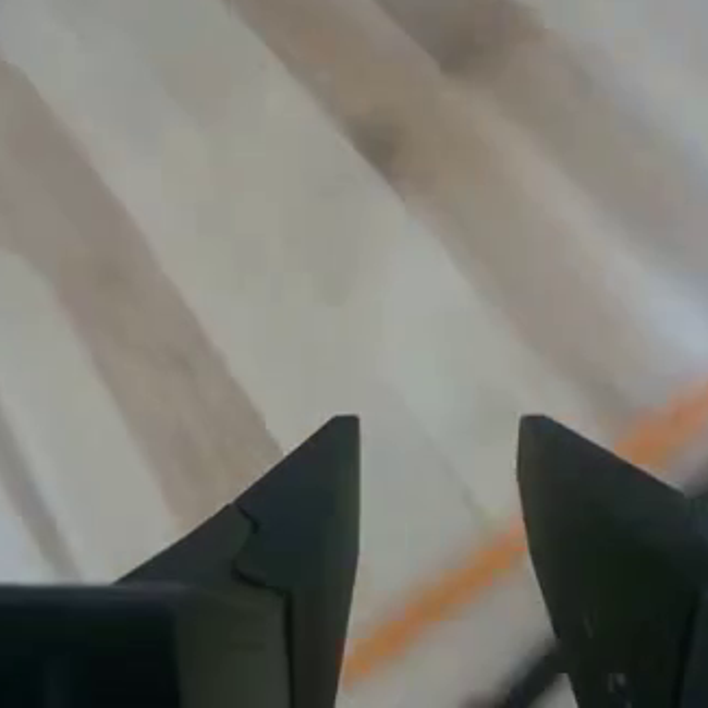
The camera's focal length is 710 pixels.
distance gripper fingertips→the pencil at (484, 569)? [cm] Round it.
13 centimetres
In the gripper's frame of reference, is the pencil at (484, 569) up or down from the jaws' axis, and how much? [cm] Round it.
10 centimetres down
